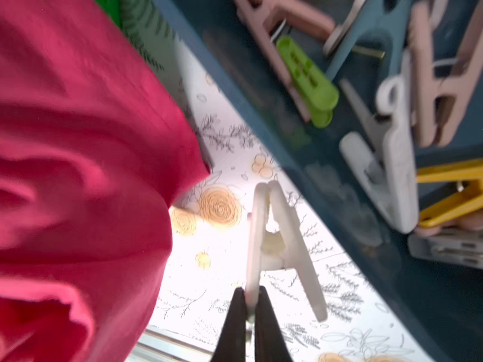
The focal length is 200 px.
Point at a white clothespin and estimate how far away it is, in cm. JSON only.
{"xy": [395, 181], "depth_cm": 9.6}
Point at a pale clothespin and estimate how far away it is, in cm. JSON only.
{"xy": [437, 123], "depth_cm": 9.6}
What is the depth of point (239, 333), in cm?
6.7
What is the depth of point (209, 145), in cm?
15.5
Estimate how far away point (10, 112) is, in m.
0.079
